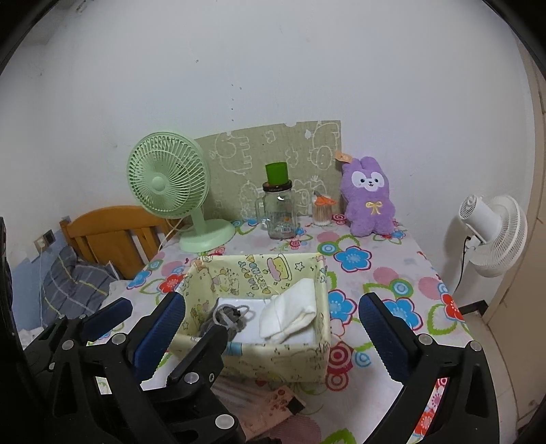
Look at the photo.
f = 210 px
(1) Which has the larger distance to the camera, the grey drawstring pouch at (228, 315) or the purple plush bunny at (370, 196)? Format: JSON
Solution: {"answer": "purple plush bunny"}
(2) How far is the green desk fan at (174, 188) from where the picture was taken (inches)? Format: JSON
Solution: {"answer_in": 16.2}
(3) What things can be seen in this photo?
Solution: Two fans, a blender-like jug, a plush toy, a box, a white cloth, a table and a chair
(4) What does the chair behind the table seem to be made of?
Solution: The chair seems to be made of wood.
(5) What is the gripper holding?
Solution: Nothing, as far as can be seen
